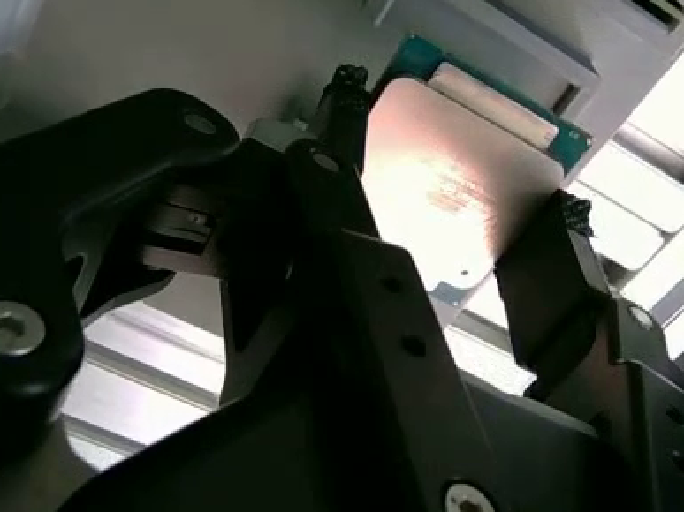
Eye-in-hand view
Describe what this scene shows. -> A black robotic gripper reaches up from the bottom of the view, with its two jaws on either side of a shiny, pale metal plate with rounded corners. The plate sits over a teal board, next to a grey surface. Bright, pale slats or bars show in the background at the lower left and on the right.
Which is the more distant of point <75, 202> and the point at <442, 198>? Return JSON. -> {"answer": "point at <442, 198>"}
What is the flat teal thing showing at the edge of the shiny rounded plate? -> It looks like a circuit board.
